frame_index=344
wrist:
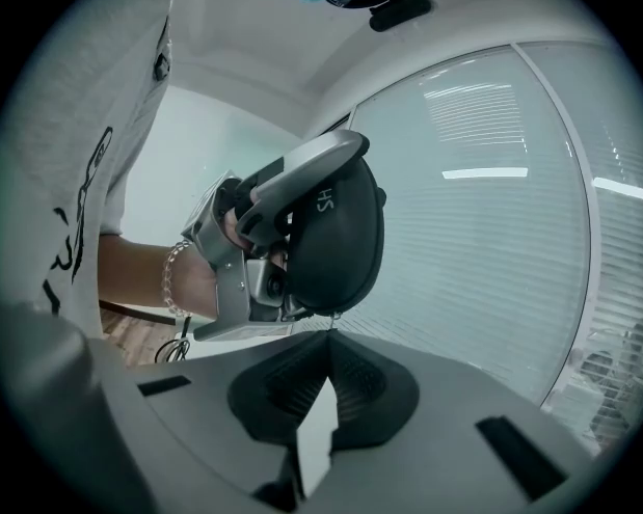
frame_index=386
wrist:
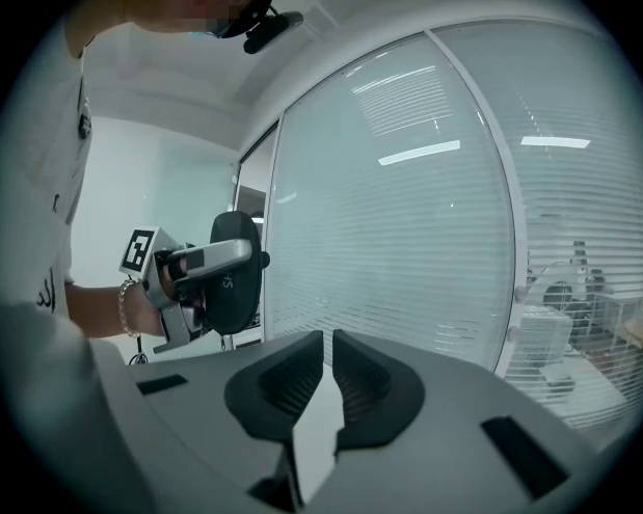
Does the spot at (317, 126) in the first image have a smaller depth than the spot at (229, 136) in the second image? yep
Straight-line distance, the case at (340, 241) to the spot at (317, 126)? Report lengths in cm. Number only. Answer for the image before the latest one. 179.7
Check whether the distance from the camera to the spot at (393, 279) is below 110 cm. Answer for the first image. yep
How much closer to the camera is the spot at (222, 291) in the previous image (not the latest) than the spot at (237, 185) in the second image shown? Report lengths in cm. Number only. 147.6
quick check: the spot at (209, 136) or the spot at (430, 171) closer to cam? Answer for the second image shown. spot at (430, 171)
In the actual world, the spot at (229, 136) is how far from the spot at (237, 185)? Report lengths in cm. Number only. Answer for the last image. 73.6
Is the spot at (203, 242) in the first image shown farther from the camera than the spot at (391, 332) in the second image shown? nope
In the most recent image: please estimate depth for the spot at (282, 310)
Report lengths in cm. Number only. 80.5
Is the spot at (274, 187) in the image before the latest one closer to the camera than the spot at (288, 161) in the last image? yep
